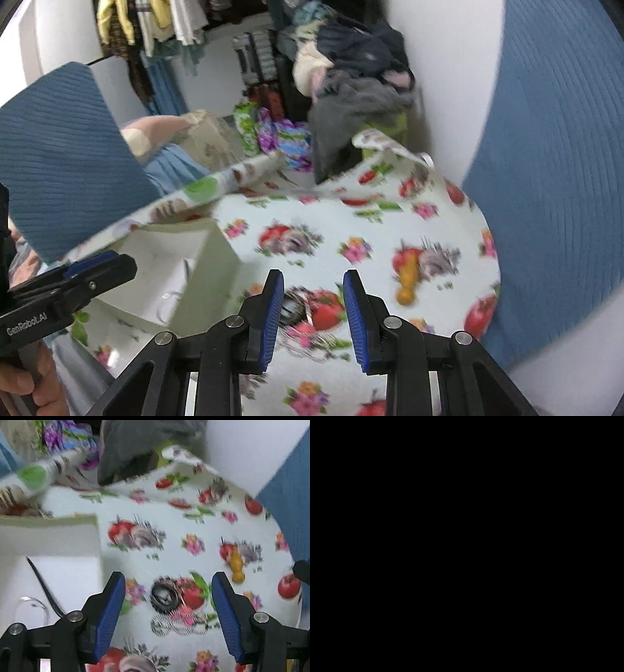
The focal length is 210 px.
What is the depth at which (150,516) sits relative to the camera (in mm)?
456

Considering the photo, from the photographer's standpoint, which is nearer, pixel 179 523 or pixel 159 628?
pixel 159 628

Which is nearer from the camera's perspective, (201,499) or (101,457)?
(201,499)

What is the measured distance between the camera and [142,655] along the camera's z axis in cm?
27.9

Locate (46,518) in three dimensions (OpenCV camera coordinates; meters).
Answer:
(-0.148, -0.034, 0.258)

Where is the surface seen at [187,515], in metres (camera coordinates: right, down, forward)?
(0.076, -0.070, 0.488)

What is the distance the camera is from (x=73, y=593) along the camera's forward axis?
31.2cm

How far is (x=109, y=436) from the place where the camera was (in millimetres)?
822

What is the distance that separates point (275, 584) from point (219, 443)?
666mm

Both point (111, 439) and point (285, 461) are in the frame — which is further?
point (111, 439)

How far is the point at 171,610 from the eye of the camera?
33.6 cm

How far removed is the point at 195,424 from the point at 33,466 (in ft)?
1.834

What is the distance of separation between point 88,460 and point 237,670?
4.094 ft

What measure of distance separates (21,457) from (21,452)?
20mm

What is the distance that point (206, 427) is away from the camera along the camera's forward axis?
88.9 centimetres

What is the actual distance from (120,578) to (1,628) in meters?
0.274

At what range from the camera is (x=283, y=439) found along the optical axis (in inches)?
19.15

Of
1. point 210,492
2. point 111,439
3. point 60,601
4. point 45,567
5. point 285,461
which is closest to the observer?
point 60,601

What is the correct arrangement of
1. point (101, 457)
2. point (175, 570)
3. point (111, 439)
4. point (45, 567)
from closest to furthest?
point (45, 567), point (175, 570), point (111, 439), point (101, 457)

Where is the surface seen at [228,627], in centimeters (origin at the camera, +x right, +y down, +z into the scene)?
(3.2, 3.7, 8.5)

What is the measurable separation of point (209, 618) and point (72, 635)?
1.035 feet

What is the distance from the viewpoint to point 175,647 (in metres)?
0.299

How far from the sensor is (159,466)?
788 mm
